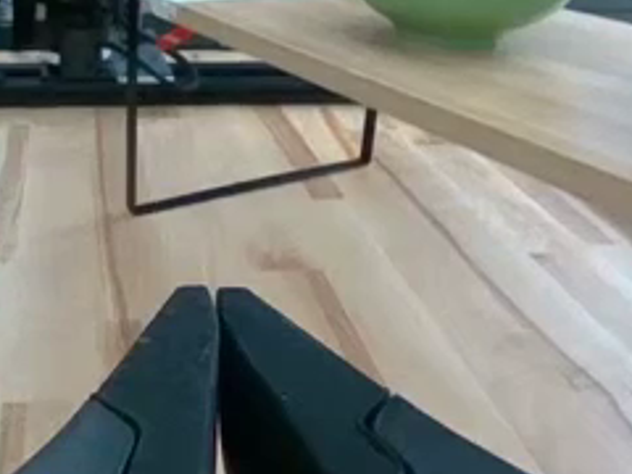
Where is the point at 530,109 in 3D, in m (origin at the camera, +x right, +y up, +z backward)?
(0.076, 0.047, -0.329)

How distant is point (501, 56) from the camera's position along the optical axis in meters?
0.395

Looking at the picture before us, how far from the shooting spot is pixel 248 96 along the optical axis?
77.9 centimetres

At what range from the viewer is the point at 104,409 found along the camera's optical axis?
0.236 feet

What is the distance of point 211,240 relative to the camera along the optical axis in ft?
1.721

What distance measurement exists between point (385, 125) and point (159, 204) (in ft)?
0.837

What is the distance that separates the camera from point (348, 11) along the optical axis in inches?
18.08

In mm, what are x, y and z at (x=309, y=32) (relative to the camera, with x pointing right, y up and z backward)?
(-4, 98, -412)

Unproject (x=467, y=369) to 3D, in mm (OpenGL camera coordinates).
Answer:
(69, -62, -429)

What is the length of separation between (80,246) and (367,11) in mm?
212

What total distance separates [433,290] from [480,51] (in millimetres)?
147

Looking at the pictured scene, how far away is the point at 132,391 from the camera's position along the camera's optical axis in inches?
2.98

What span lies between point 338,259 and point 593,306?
13.8cm

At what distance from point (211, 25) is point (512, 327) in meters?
0.219

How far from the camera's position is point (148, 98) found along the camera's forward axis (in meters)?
0.749

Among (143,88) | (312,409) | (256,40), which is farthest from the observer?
(143,88)

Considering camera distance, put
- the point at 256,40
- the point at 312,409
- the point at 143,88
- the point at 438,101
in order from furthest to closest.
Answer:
1. the point at 143,88
2. the point at 256,40
3. the point at 438,101
4. the point at 312,409

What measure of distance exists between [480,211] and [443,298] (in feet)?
0.409

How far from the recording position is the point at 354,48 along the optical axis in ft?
1.285

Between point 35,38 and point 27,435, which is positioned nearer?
point 27,435

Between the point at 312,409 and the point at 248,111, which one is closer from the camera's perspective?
the point at 312,409

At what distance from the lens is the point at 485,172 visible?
2.170 feet

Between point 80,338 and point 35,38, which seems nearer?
point 80,338
